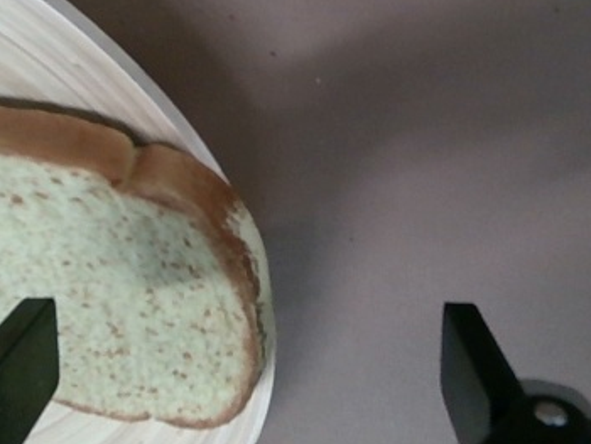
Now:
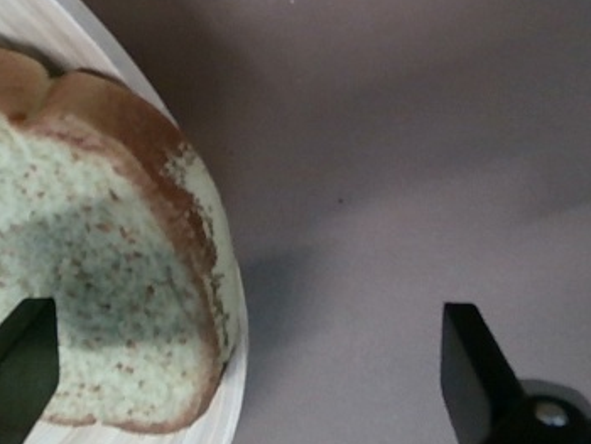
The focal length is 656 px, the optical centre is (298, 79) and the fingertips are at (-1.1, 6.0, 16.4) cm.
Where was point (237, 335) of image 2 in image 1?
[270, 348]
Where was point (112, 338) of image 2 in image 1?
[172, 350]
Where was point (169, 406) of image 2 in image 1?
[213, 405]
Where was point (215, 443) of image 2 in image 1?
[243, 439]
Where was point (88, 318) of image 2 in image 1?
[154, 334]
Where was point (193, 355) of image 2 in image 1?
[237, 365]
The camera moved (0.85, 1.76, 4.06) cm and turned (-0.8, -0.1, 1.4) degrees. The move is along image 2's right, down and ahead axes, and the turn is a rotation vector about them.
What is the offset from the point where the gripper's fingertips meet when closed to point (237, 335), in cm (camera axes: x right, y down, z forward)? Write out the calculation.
Match in image 1: (270, 348)
Lens distortion: small
Corrected for the turn = (270, 348) rotated by (0.8, 0.1, -1.4) degrees = (278, 338)
Shift in x = 278 - 237 = 41 px
Pixels from centre = 278 - 298 = -20 px
Depth = (focal length * move right - pixels from centre * move ahead) / shift = (656 * 0.85 - (-20) * 4.06) / 41 = (557.6 - (-81.2)) / 41 = 638.8 / 41 = 15.6 cm
Right of the camera = (x - centre x) * depth / focal length = (237 - 298) * 15.6 / 656 = -1.5 cm
Down from the camera = (y - centre y) * depth / focal length = (335 - 79) * 15.6 / 656 = 6.1 cm
Offset = (right, down, depth) - fingertips = (-1.5, 6.1, 15.6) - (-1.1, 6.0, 16.4) = (-0.4, 0.1, -0.8) cm
Between the fingers? yes
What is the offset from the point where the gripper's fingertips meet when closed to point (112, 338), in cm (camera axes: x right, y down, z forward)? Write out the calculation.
Match in image 1: (172, 350)
Lens distortion: small
Corrected for the turn = (172, 350) rotated by (0.8, 0.1, -1.4) degrees = (180, 342)
Shift in x = 180 - 112 = 68 px
Pixels from centre = 180 - 298 = -118 px
Depth = (focal length * move right - pixels from centre * move ahead) / shift = (656 * 0.85 - (-118) * 4.06) / 68 = (557.6 - (-479.08)) / 68 = 1036.68 / 68 = 15.2 cm
Right of the camera = (x - centre x) * depth / focal length = (112 - 298) * 15.2 / 656 = -4.3 cm
Down from the camera = (y - centre y) * depth / focal length = (338 - 79) * 15.2 / 656 = 6.0 cm
Offset = (right, down, depth) - fingertips = (-4.3, 6.0, 15.2) - (-1.1, 6.0, 16.4) = (-3.2, 0.0, -1.2) cm
Between the fingers? maybe
